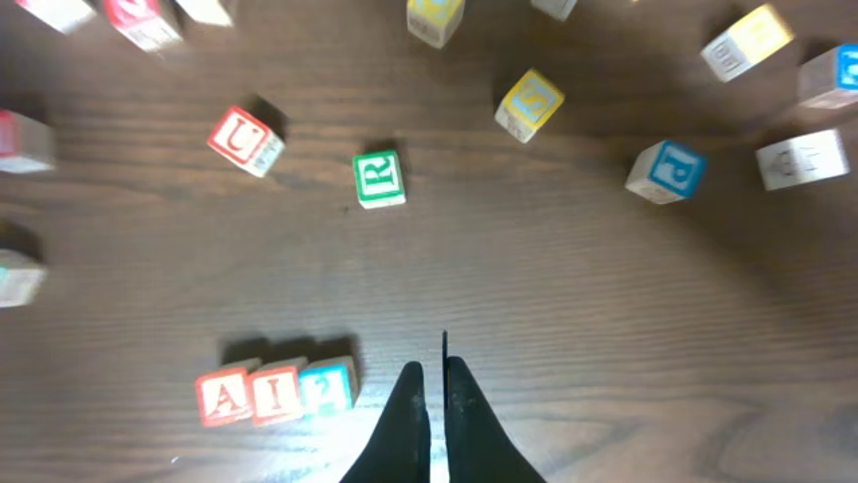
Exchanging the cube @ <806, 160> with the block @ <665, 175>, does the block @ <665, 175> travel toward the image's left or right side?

right

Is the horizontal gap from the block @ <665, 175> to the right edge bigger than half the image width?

no

